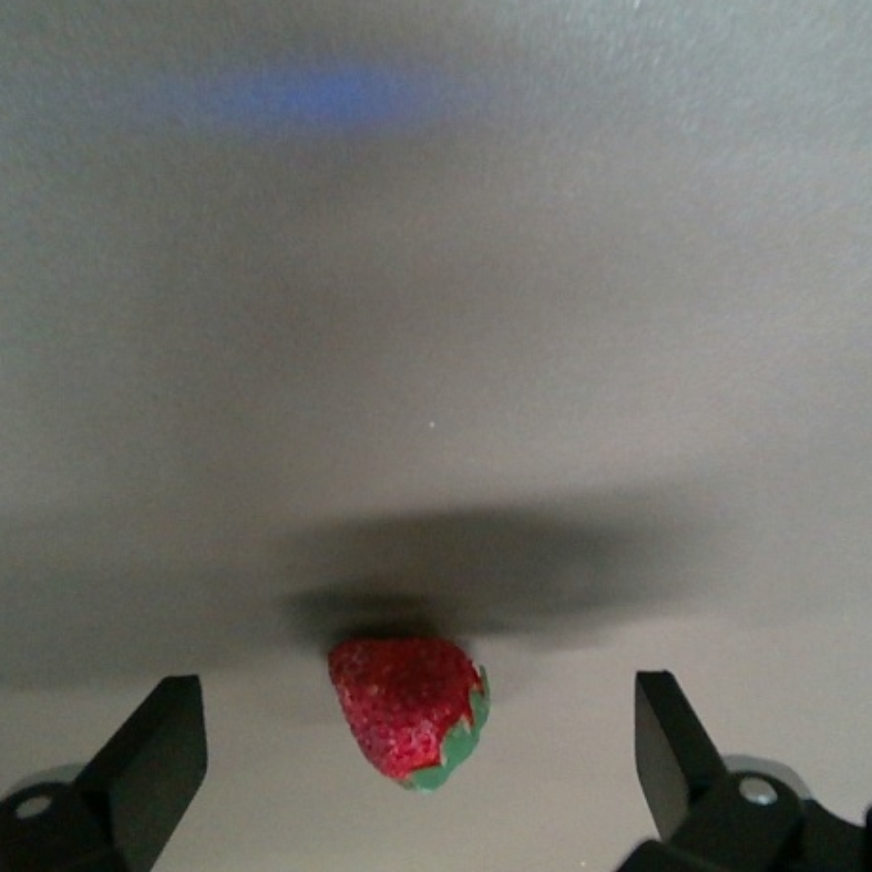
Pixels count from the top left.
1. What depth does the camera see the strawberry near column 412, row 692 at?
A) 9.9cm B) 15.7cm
B
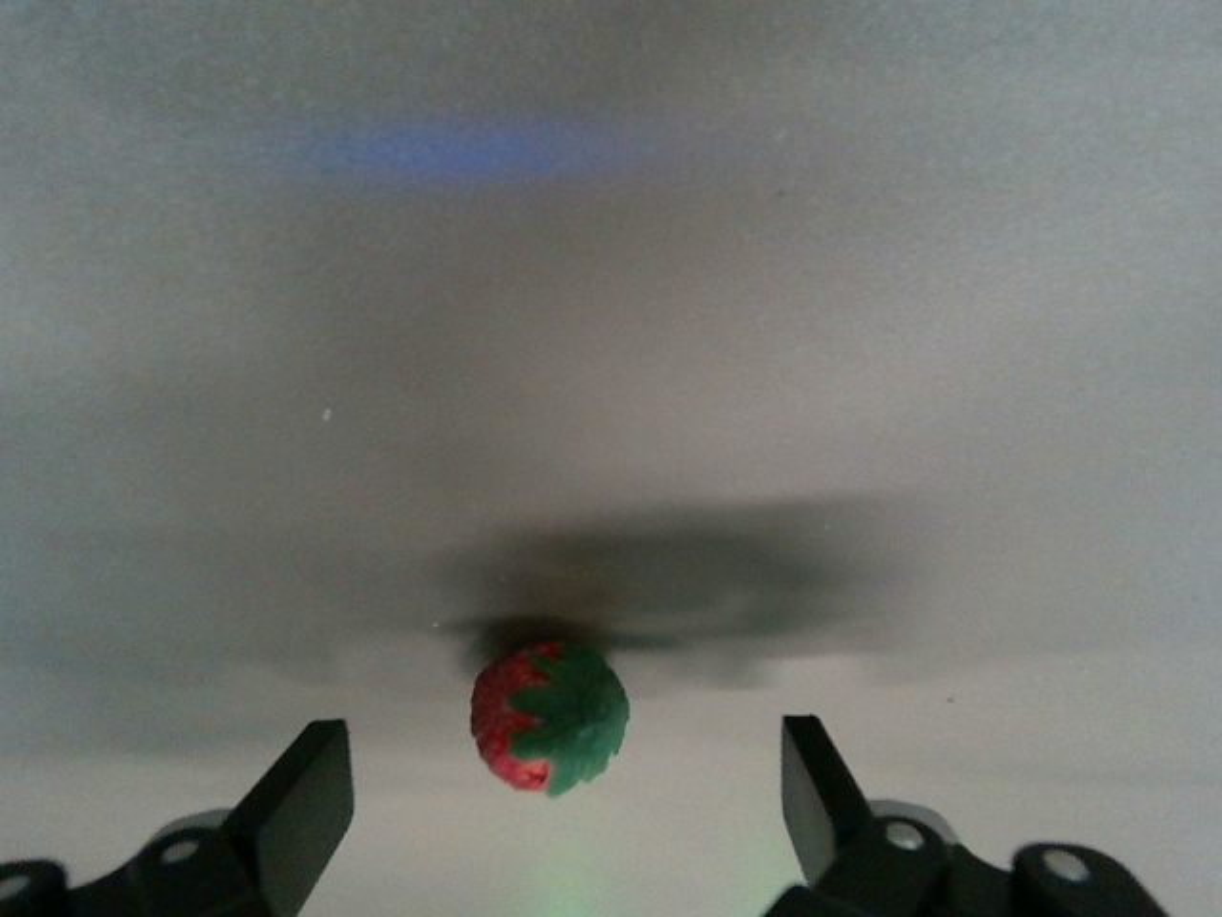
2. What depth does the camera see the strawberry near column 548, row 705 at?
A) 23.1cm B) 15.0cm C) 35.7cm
B
